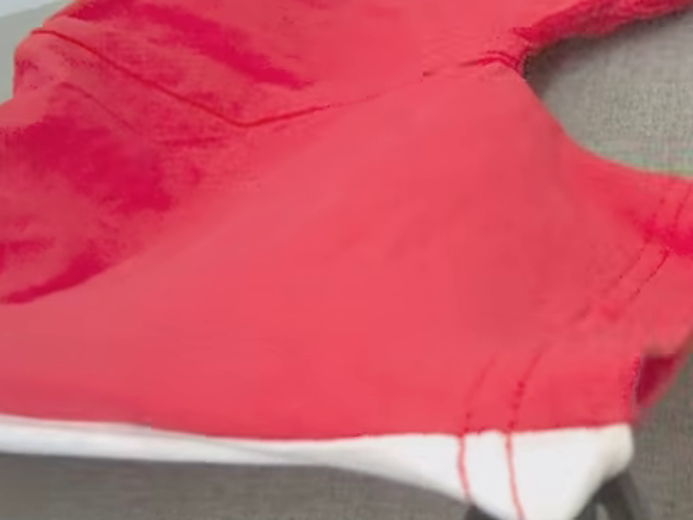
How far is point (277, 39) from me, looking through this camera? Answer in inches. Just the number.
12.5
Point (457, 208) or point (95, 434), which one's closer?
point (95, 434)
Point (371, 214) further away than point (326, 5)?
no
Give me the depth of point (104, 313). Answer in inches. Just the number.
8.4
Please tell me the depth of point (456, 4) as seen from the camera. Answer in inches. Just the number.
11.9
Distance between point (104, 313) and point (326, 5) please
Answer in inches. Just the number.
6.5
